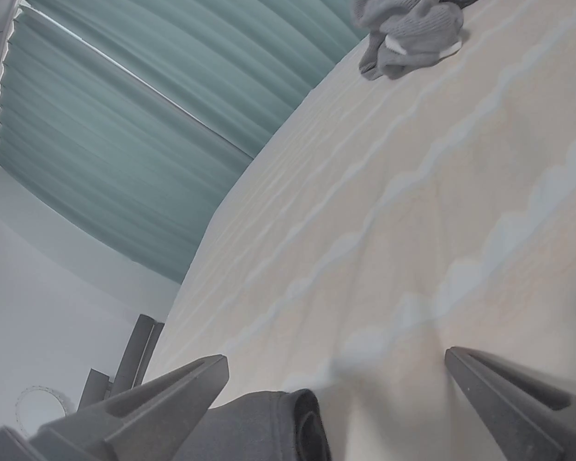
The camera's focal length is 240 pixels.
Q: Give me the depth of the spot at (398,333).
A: Approximately 0.091 m.
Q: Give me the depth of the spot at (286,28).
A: Approximately 1.112 m.
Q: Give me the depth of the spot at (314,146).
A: Approximately 0.375 m.
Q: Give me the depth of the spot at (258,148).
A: Approximately 1.566 m.
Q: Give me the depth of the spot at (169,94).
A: Approximately 1.354 m.
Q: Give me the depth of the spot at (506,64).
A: Approximately 0.104 m.
